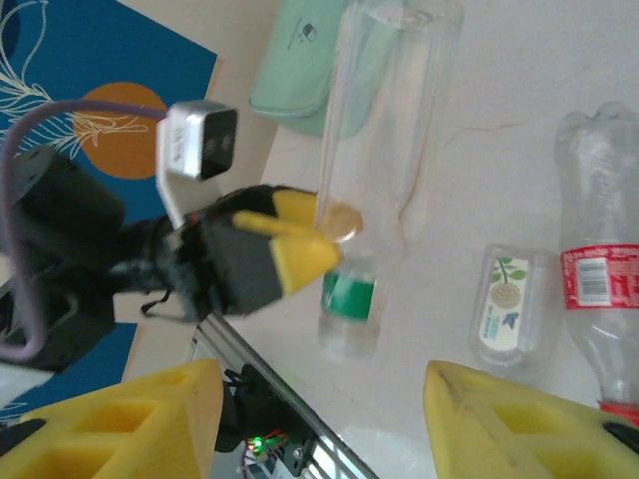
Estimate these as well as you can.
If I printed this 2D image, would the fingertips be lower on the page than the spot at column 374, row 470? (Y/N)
N.
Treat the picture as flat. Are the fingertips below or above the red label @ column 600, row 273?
The fingertips appear below the red label @ column 600, row 273 in the picture.
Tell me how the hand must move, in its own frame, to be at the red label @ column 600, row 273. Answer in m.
Move the gripper 0.197 meters to the right, 0.073 meters down and 0.167 meters forward.
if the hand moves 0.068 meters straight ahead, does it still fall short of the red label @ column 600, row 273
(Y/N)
Y
